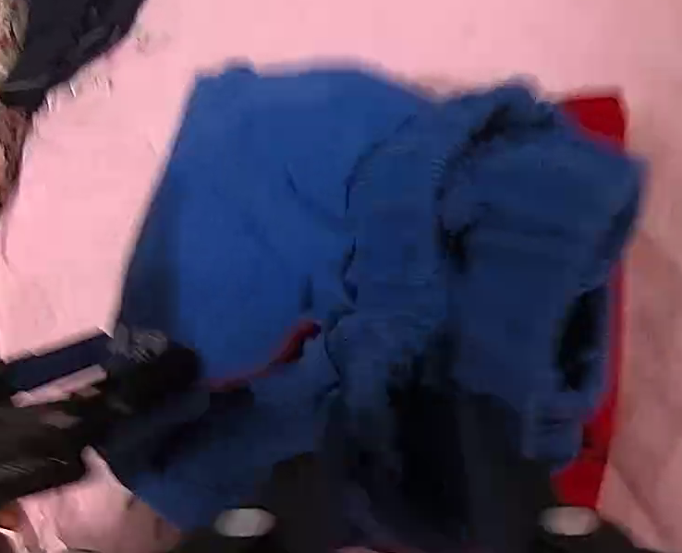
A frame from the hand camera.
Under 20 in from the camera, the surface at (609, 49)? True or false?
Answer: True.
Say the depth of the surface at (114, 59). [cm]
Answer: 52.0 cm.
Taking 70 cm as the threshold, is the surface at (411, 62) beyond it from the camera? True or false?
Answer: False.
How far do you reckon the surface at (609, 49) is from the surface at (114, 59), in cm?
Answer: 48.5 cm.
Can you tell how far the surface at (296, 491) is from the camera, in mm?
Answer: 89 mm.
